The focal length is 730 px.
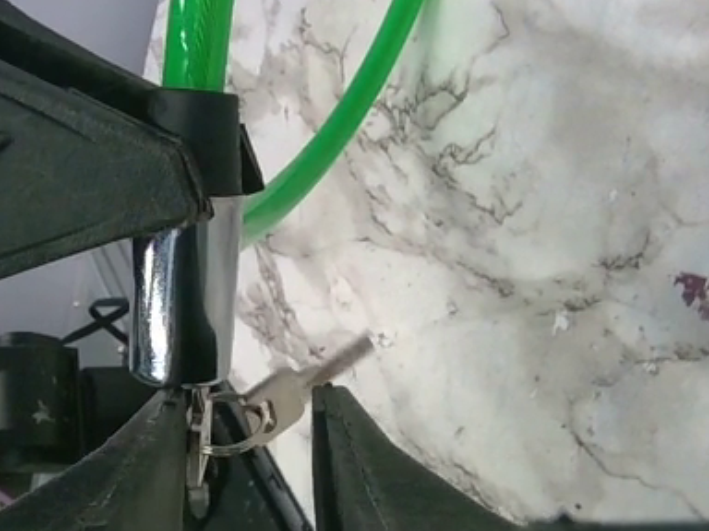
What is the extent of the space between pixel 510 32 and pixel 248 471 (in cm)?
28.5

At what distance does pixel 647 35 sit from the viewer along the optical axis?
23.2cm

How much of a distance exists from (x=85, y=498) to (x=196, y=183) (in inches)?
2.39

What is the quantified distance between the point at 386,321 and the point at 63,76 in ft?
0.66

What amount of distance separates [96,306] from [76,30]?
0.842ft

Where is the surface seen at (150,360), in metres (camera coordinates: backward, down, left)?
(-0.141, 0.019, 0.041)

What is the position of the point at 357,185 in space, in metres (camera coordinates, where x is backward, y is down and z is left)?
(-0.351, -0.038, -0.001)

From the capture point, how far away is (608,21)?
0.24 metres

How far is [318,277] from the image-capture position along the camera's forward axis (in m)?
0.38

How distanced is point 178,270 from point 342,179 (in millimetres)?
232

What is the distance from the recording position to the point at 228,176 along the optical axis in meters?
0.14

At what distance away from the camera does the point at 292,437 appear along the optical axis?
0.39 metres

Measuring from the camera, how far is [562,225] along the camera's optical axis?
0.830 ft

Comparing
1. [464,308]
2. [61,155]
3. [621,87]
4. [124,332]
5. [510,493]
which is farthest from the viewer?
[124,332]

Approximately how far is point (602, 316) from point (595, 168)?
0.157ft

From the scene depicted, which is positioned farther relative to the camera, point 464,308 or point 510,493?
point 464,308

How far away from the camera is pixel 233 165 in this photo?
138 mm

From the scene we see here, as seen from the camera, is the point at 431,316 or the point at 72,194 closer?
the point at 72,194

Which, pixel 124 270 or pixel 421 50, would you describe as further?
pixel 124 270

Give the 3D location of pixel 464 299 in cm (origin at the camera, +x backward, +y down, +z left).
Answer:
(-28.8, 1.4, -4.2)

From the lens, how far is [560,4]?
259 millimetres

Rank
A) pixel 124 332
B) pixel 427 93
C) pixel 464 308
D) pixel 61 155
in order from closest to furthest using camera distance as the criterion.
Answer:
pixel 61 155 → pixel 464 308 → pixel 427 93 → pixel 124 332

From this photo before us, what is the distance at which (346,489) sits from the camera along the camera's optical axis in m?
0.09
